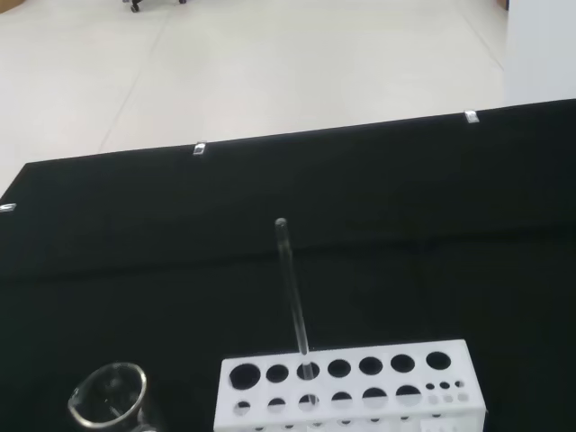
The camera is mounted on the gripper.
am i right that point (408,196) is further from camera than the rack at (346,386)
yep
